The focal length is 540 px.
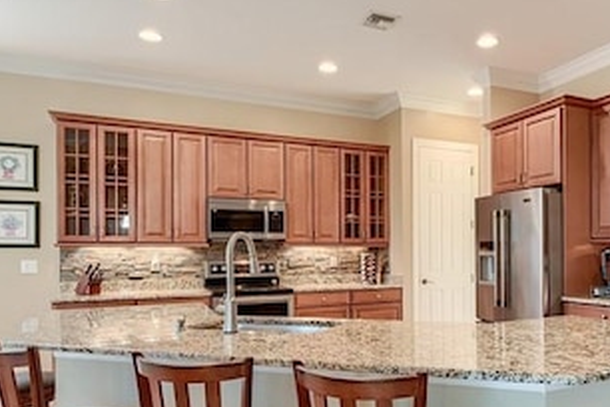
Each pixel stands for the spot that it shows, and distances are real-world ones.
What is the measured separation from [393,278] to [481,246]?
138 cm

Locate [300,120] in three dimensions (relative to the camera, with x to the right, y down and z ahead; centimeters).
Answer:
(1, -89, 620)

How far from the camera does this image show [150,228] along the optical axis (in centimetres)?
545

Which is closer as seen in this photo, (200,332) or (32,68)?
(200,332)

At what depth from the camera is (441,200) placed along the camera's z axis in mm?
5901

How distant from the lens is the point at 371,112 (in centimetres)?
642

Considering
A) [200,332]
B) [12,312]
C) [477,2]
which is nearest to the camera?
[200,332]

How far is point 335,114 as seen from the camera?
6311 millimetres

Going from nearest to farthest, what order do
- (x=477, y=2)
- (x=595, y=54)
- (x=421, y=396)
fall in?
1. (x=421, y=396)
2. (x=477, y=2)
3. (x=595, y=54)

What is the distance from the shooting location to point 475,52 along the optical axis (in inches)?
177

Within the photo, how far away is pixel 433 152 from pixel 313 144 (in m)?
1.31

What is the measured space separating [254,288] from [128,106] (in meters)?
2.12

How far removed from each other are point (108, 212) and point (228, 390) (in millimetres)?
3391

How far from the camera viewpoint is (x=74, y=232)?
5.33 metres

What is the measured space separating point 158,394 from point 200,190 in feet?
12.5

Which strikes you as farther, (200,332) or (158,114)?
(158,114)

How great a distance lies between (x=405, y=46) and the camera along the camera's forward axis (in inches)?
178

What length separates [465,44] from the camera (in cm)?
436

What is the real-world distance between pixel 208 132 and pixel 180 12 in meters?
1.61

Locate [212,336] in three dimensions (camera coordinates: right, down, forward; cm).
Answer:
(-39, 61, 253)

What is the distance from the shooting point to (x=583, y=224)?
3981mm

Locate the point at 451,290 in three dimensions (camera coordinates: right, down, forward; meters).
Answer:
(1.66, 0.97, 5.81)

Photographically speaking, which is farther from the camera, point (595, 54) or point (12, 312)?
point (12, 312)
